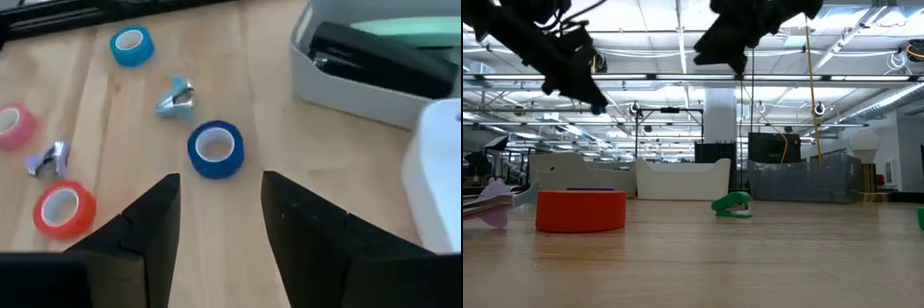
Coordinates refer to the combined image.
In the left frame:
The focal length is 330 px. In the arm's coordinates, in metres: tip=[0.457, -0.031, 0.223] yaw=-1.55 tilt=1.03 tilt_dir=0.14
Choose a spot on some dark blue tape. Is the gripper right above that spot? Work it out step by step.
Dark blue tape: pixel (214, 148)
Where the gripper would land: (251, 304)
Gap right in the picture ≈ -0.021 m
Gap up in the picture ≈ 0.150 m
Picture right, in the arm's axes = (cos(yaw), sin(yaw)) = (cos(-1.55), sin(-1.55)) = (0.021, -1.000)
Picture up, in the arm's axes = (-sin(yaw), cos(yaw)) = (1.000, 0.021)
Move = gap right × picture right + gap up × picture up = -0.021 × (0.021, -1.000) + 0.150 × (1.000, 0.021) = (0.150, 0.024) m
Goal = tip + move = (0.457, -0.031) + (0.150, 0.024) = (0.607, -0.007) m
Distance to move = √(0.150² + 0.024²) = 0.152 m
Lined up (within 0.02 m)? 0.152 ≥ 0.02, so no
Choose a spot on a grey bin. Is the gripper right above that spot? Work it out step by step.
Grey bin: pixel (336, 81)
Where the gripper would land: (251, 304)
Gap right in the picture ≈ 0.111 m
Gap up in the picture ≈ 0.188 m
Picture right, in the arm's axes = (cos(yaw), sin(yaw)) = (cos(-1.55), sin(-1.55)) = (0.021, -1.000)
Picture up, in the arm's axes = (-sin(yaw), cos(yaw)) = (1.000, 0.021)
Move = gap right × picture right + gap up × picture up = 0.111 × (0.021, -1.000) + 0.188 × (1.000, 0.021) = (0.190, -0.107) m
Goal = tip + move = (0.457, -0.031) + (0.190, -0.107) = (0.647, -0.138) m
Distance to move = √(0.190² + (-0.107)²) = 0.218 m
Lined up (within 0.02 m)? 0.218 ≥ 0.02, so no
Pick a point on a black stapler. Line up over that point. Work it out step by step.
Black stapler: pixel (382, 58)
Where the gripper would land: (251, 304)
Gap right in the picture ≈ 0.163 m
Gap up in the picture ≈ 0.212 m
Picture right, in the arm's axes = (cos(yaw), sin(yaw)) = (cos(-1.55), sin(-1.55)) = (0.021, -1.000)
Picture up, in the arm's axes = (-sin(yaw), cos(yaw)) = (1.000, 0.021)
Move = gap right × picture right + gap up × picture up = 0.163 × (0.021, -1.000) + 0.212 × (1.000, 0.021) = (0.215, -0.159) m
Goal = tip + move = (0.457, -0.031) + (0.215, -0.159) = (0.672, -0.190) m
Distance to move = √(0.215² + (-0.159)²) = 0.267 m
Lined up already (within 0.02 m)? 0.267 ≥ 0.02, so no
